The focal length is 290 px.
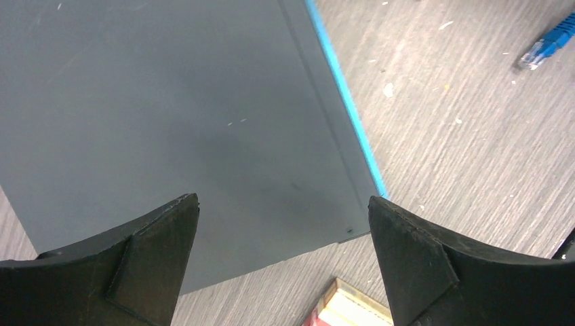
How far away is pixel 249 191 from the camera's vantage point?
22.1cm

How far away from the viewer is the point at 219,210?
0.739 feet

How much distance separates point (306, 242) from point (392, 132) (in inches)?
4.56

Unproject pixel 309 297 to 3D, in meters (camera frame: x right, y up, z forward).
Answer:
(0.021, -0.125, 0.277)

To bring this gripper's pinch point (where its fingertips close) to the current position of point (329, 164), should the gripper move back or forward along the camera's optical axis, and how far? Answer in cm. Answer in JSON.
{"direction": "forward", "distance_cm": 6.2}

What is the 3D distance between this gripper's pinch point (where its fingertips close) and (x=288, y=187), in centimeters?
6.8

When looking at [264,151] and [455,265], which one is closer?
[455,265]

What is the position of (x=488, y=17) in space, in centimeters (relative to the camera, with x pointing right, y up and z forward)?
(15.5, 11.3, 22.4)

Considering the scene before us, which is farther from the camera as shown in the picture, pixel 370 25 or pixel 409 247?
pixel 370 25

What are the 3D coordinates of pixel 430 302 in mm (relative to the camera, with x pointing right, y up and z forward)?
(42, -41, 86)

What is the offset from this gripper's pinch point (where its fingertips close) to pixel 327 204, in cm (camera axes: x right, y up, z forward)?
(3.2, -1.1, 6.6)

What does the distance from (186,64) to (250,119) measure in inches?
2.39

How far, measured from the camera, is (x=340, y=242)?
0.720 feet

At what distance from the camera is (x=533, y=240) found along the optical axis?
248mm

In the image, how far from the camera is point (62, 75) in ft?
0.721

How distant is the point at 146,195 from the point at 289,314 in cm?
17.3

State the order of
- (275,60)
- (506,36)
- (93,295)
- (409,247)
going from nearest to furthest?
(93,295), (409,247), (275,60), (506,36)

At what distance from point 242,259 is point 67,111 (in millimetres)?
178

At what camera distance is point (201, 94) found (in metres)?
0.212

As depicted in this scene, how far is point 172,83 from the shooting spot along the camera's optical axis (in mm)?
213

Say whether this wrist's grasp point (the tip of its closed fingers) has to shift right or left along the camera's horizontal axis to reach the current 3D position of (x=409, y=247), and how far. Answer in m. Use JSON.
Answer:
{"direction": "right", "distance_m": 0.045}

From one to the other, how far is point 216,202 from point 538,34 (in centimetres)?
27.8

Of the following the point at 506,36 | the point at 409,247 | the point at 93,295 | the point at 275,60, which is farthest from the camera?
the point at 506,36

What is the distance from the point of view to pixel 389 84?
0.239m

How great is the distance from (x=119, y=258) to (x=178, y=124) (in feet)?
0.503

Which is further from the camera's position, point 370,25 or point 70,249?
point 370,25

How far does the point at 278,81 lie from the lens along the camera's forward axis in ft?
0.675
